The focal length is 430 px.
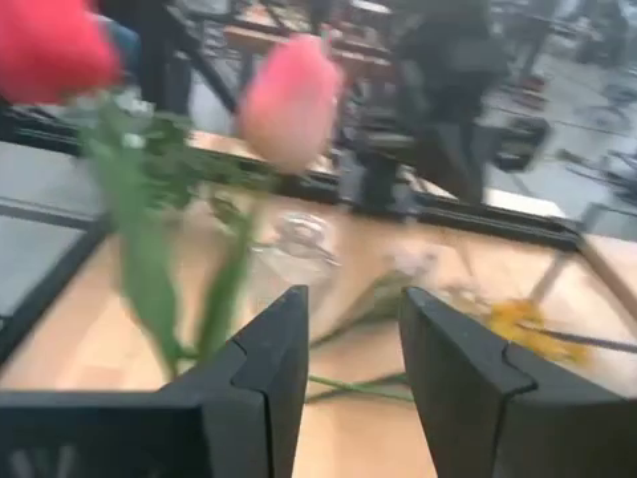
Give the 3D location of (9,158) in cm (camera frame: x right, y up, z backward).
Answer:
(-153.0, 39.8, -207.4)

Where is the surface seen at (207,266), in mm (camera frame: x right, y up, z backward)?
(-131, -32, -507)

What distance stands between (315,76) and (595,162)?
14.217 ft

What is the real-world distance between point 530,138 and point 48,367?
0.479 metres

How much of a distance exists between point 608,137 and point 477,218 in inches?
167.76

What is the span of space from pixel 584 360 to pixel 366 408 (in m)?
0.227

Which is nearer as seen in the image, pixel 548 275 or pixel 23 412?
pixel 23 412

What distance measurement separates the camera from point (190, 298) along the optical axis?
1.504 feet

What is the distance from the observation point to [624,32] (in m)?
4.176

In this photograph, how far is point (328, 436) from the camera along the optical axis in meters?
0.361

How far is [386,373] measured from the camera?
42.9 centimetres

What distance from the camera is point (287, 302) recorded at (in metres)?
0.094

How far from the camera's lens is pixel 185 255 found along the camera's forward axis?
51.4 cm

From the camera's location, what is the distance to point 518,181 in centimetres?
316.7

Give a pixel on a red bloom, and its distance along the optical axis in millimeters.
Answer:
(37, 48), 131 millimeters

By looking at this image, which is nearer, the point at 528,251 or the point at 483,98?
the point at 483,98

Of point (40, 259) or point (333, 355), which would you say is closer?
point (333, 355)

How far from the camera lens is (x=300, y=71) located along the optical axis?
143 mm

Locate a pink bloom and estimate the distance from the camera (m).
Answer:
[289, 98], 0.144 m
